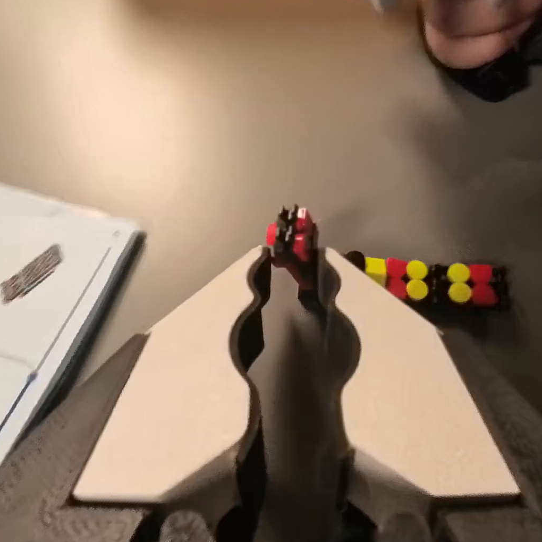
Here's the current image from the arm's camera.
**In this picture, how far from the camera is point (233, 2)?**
around 0.245 meters

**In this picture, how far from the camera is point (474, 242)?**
around 0.175 meters

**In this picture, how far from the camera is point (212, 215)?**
around 0.185 meters

